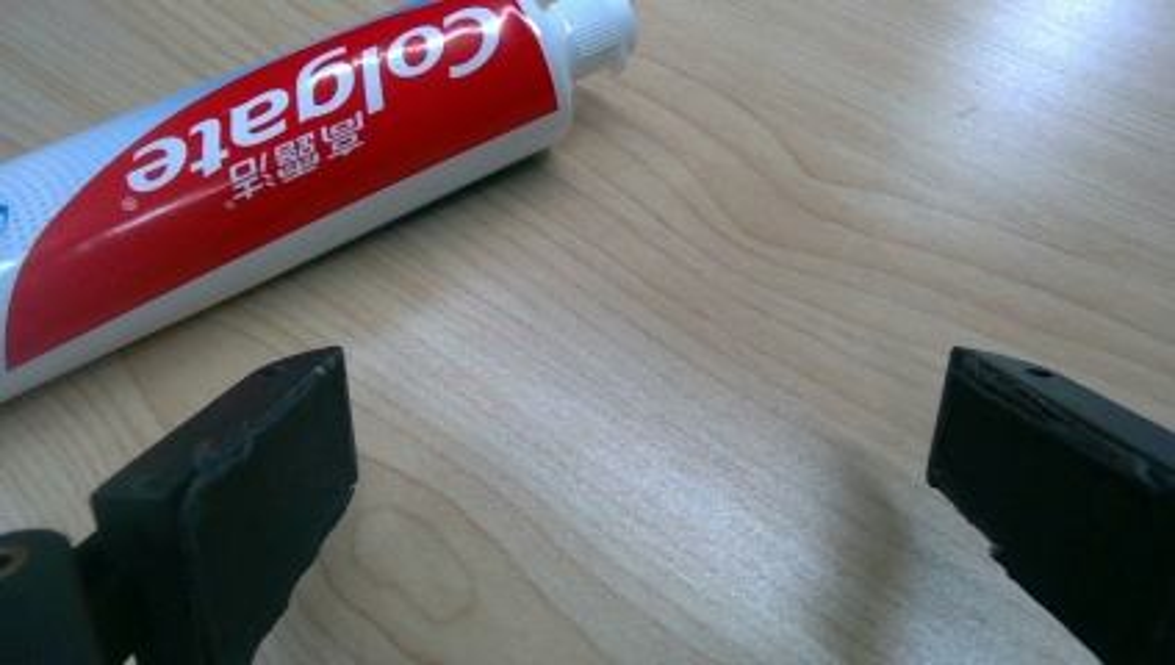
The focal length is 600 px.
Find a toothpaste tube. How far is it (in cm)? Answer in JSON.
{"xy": [178, 203], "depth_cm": 10.4}
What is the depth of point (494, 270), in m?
0.132
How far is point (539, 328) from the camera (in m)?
0.124
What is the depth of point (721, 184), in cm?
14.4
